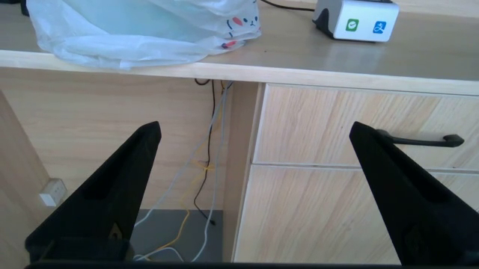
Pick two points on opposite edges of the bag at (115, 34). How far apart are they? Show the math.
True size ~ 25.8 cm
Opposite edges: (37, 34), (260, 34)
Apparent size = 260 - 37 = 223 px
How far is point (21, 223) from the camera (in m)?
0.90
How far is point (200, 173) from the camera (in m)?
1.02
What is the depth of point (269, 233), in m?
0.50
